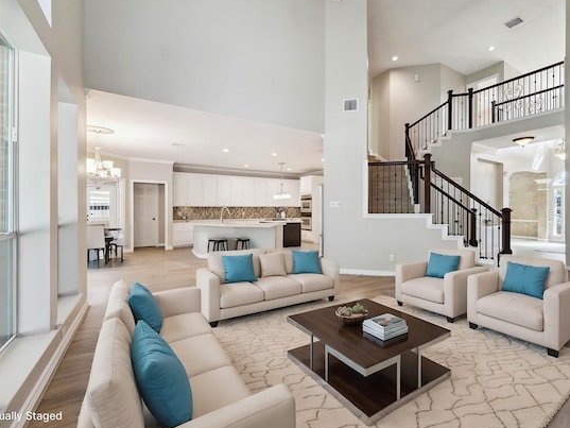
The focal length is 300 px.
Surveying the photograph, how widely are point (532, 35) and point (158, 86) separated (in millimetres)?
8793

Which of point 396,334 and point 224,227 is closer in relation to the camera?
point 396,334

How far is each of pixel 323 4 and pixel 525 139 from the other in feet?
17.6

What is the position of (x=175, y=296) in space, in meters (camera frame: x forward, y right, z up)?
(2.78, -0.97, -0.74)

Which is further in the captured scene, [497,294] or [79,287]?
[79,287]

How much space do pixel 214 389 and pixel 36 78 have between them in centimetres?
295

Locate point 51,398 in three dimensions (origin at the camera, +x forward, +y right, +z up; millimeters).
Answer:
(2240, -1619, -1286)

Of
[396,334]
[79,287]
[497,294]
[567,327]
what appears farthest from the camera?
[79,287]

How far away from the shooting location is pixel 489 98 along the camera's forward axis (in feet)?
29.2

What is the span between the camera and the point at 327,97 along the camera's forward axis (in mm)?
6039

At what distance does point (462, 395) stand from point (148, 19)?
18.9ft

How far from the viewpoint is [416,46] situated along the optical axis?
25.6 ft

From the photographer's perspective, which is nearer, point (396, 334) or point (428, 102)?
point (396, 334)

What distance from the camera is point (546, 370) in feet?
7.61

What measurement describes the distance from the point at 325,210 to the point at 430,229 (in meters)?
2.01

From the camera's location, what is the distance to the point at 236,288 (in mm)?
3577

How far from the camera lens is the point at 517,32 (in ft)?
22.9

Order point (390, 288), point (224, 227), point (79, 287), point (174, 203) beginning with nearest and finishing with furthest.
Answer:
point (79, 287) < point (390, 288) < point (224, 227) < point (174, 203)

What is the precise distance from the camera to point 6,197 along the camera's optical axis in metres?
2.62

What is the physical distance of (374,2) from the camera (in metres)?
6.32

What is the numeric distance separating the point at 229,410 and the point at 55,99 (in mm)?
3142

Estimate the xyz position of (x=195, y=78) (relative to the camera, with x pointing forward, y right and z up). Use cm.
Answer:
(487, -140, 215)

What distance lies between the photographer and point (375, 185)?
21.5 ft
